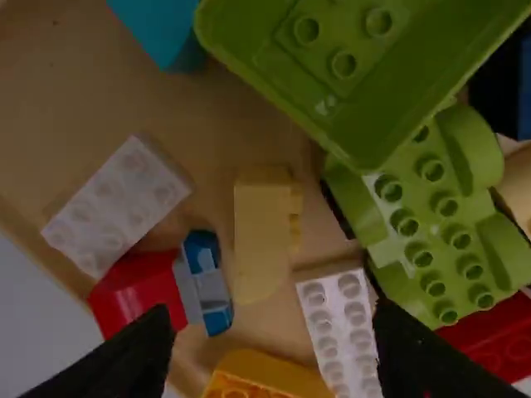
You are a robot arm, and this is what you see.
**Question:** The pale yellow block: how long?
**Answer:** 2.0 inches.

**Question:** How wide is the pale yellow block where the fingers would close on it?
**Answer:** 1.0 inches.

**Question:** Which lies at the greater depth: the orange-yellow brick or the pale yellow block?
**Answer:** The orange-yellow brick.

